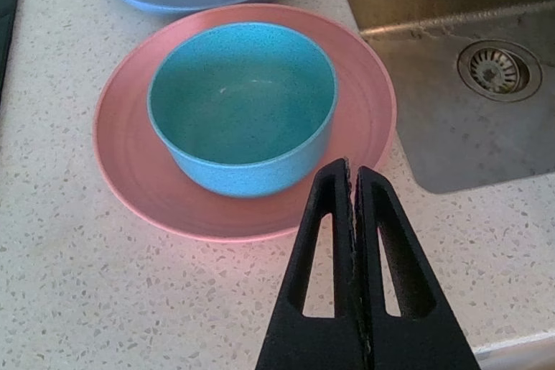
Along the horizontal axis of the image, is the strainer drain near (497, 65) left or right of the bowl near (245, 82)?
Right.

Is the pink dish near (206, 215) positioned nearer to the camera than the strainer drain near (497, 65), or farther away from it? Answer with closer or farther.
Closer.

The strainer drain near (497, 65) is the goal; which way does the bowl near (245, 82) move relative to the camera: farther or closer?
Farther.

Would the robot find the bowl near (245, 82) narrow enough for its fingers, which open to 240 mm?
Yep.

